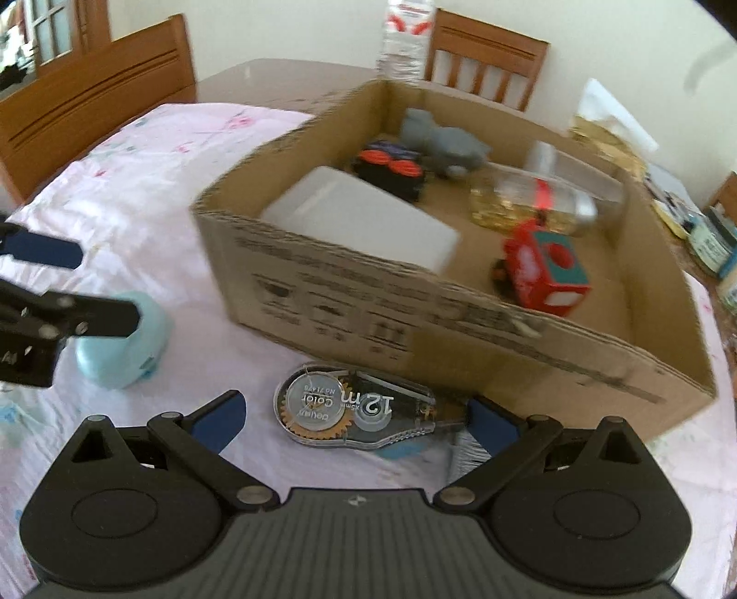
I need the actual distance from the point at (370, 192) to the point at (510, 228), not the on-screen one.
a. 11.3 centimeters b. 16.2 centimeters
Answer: a.
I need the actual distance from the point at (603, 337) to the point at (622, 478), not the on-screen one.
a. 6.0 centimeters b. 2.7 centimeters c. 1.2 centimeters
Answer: a.
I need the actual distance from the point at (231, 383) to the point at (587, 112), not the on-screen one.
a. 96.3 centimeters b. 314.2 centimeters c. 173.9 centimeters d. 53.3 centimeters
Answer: d.
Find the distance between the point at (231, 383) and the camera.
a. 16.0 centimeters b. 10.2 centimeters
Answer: a.
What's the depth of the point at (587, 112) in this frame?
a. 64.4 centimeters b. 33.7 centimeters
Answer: b.
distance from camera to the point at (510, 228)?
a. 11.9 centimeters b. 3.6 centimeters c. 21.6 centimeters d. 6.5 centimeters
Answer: c.
